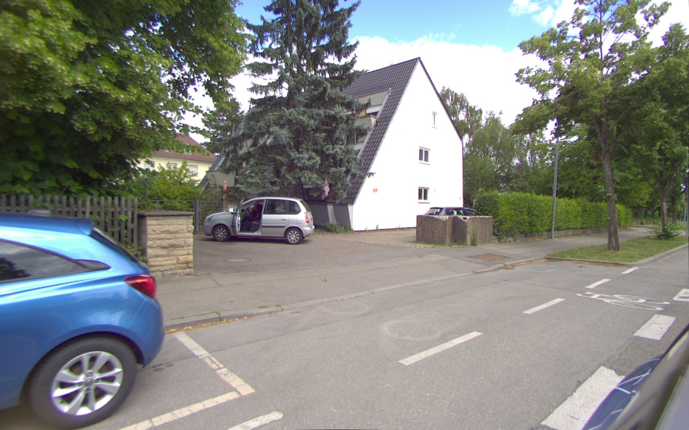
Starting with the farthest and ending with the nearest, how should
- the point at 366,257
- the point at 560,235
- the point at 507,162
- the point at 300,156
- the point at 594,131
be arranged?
the point at 507,162, the point at 560,235, the point at 594,131, the point at 300,156, the point at 366,257

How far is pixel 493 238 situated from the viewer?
14.6 m

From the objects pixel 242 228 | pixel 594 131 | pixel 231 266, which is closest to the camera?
pixel 231 266

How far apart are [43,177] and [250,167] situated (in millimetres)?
9884

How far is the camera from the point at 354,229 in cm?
1959

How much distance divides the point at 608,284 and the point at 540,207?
1064 cm

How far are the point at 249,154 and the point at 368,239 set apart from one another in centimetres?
797

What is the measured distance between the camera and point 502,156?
34772 millimetres

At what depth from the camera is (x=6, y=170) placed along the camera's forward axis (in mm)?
5594

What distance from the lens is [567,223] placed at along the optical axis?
1994 centimetres

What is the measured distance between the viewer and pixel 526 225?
16.3 metres

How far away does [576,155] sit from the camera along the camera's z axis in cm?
3006

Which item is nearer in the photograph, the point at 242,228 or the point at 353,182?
the point at 242,228

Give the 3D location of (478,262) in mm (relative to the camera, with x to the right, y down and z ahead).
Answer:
(4005, 1442, 10259)

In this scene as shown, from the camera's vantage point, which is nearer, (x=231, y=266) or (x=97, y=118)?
(x=97, y=118)

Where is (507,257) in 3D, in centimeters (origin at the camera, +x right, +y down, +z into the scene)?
(536, 142, 1139)

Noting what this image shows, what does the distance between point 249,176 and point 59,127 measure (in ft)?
33.2

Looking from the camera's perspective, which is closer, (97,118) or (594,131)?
(97,118)

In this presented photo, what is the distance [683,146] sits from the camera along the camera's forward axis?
19.0m

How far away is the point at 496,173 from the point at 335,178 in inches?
1049

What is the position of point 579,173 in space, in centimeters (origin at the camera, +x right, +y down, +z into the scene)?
(1974, -297, 2937)

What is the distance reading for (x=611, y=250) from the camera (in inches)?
520

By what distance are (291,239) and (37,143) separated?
7716 mm
